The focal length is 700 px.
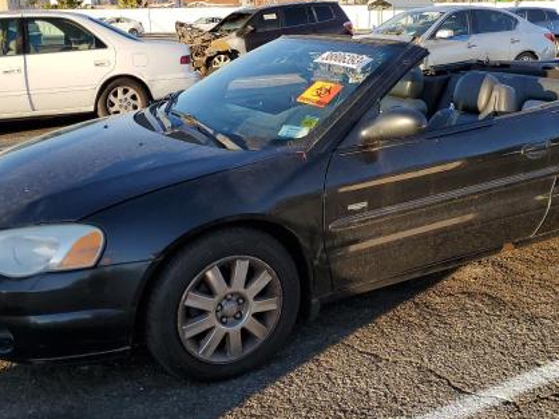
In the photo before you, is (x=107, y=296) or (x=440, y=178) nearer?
(x=107, y=296)

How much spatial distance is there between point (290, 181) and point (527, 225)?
1.54 meters

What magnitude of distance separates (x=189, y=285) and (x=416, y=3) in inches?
1441

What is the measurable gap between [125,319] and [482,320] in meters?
1.82

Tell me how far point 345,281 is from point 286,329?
368 millimetres

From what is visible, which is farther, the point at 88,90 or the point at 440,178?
the point at 88,90

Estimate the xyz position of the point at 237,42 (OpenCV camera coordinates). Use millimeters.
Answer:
(-865, -3468, 14673)

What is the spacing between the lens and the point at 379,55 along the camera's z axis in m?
3.57

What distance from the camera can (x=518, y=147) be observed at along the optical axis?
3.63 metres

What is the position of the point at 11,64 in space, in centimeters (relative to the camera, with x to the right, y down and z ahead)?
(-314, -169, 843)

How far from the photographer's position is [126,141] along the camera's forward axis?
3485 mm

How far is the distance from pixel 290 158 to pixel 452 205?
3.00ft

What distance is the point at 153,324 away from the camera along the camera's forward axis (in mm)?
2794

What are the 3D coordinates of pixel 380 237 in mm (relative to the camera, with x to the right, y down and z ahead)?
(479, 133, 3271)

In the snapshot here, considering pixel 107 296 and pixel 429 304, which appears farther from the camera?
pixel 429 304

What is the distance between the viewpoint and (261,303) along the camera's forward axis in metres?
3.01

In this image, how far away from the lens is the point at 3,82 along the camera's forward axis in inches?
330

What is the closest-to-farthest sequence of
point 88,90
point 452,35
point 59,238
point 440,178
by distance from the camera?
point 59,238
point 440,178
point 88,90
point 452,35

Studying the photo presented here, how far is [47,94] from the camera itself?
8.59 meters

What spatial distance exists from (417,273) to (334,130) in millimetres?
864

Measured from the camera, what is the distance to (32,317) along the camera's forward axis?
2657 mm

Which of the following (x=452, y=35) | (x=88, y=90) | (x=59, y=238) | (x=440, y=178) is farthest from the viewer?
(x=452, y=35)

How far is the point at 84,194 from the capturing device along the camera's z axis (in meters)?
2.86
